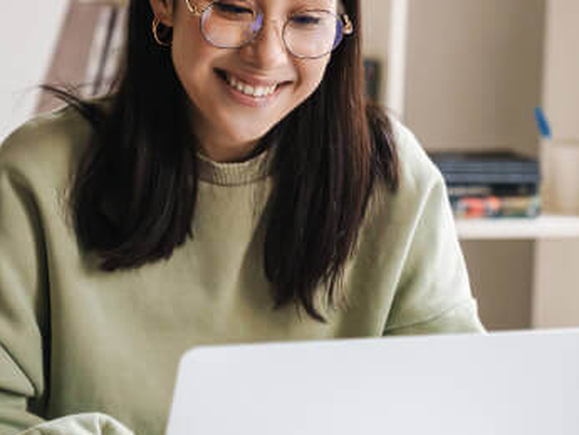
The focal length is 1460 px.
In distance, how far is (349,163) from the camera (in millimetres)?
1423

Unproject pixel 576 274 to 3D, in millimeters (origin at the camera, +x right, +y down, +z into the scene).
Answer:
(495, 98, 2523)

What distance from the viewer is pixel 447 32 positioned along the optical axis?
2644 millimetres

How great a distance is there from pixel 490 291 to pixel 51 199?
4.97ft

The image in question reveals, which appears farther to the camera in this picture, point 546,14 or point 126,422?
point 546,14

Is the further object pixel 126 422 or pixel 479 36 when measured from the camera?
pixel 479 36

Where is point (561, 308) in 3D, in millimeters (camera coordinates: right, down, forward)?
(480, 160, 2581)

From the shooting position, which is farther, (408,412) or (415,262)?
(415,262)

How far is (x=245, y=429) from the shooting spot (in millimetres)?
877

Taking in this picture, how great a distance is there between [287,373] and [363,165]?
58 centimetres

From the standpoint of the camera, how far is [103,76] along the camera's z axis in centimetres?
223

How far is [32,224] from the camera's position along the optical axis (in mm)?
1347

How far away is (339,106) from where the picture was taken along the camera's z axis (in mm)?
1423

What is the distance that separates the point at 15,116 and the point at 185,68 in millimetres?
1311

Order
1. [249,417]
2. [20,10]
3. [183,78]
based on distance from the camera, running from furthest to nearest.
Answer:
[20,10], [183,78], [249,417]

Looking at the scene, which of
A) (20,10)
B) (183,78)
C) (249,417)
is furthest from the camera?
(20,10)

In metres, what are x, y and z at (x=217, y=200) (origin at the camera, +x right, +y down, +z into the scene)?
(-0.07, -0.02, 1.40)

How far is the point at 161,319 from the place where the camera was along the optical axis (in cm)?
138

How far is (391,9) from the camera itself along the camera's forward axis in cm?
222

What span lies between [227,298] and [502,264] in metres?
1.41

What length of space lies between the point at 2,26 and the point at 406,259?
1.32m

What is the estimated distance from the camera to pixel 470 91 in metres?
2.65

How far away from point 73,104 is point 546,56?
137 centimetres
